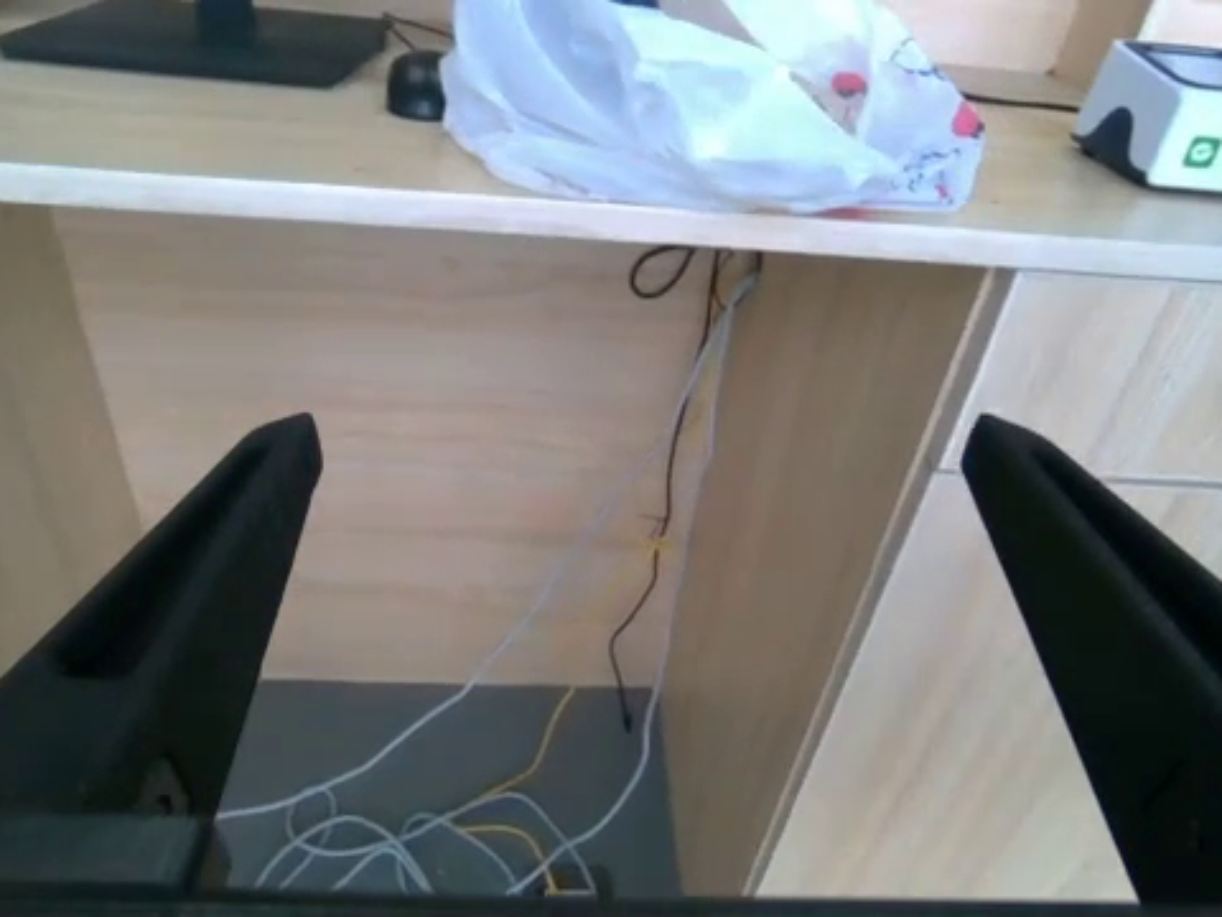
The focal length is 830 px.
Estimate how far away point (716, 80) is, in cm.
29.9
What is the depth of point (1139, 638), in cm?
9.1
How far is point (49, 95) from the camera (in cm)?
47.4
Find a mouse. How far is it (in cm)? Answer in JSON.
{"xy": [416, 98], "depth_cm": 49.1}
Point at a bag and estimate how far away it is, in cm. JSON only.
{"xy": [698, 103], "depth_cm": 30.3}
